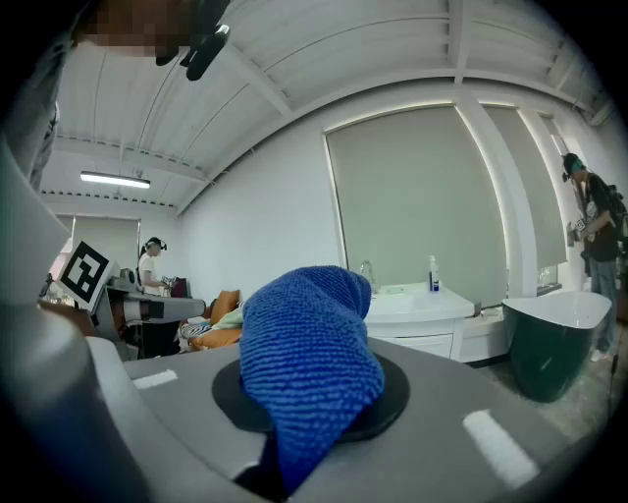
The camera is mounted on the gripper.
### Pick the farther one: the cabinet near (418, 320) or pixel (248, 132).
pixel (248, 132)

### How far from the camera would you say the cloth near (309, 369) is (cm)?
4.2 cm

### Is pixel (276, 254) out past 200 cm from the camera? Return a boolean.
false

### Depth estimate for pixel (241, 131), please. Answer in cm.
151.2 cm

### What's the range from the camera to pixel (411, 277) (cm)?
111.2 cm

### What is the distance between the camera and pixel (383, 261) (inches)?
47.9 in

